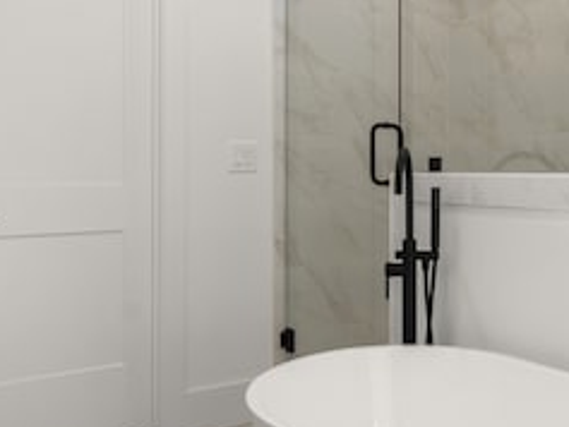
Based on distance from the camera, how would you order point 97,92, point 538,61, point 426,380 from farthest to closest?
point 97,92, point 538,61, point 426,380

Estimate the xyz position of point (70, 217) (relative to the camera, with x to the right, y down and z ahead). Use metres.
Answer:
(-0.77, 0.00, 2.86)

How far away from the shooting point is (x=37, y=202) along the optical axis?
2807mm

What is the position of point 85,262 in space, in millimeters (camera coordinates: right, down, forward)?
(-723, 174, 2913)

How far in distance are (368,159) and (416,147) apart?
13.9 inches

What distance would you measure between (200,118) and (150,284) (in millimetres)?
680

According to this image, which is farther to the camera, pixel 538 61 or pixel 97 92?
pixel 97 92

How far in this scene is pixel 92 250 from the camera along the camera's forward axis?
115 inches

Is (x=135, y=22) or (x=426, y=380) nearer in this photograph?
(x=426, y=380)

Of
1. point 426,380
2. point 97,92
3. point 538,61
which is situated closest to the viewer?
point 426,380

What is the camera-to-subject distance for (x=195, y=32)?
295 cm

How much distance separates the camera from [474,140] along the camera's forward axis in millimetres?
2353

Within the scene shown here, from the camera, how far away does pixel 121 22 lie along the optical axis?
2.90 meters

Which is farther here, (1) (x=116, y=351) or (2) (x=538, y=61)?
(1) (x=116, y=351)

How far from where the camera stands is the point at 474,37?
2634mm

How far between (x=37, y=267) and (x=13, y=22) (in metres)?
0.87

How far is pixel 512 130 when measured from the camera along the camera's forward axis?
2.29 metres

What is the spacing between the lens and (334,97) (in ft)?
9.72

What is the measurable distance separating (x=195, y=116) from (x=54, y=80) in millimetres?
524

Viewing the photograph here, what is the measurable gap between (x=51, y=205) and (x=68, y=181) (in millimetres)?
104

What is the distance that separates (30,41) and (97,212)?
66 centimetres

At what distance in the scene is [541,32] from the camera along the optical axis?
236 centimetres

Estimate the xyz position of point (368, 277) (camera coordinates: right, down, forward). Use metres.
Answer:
(0.33, 0.24, 2.81)
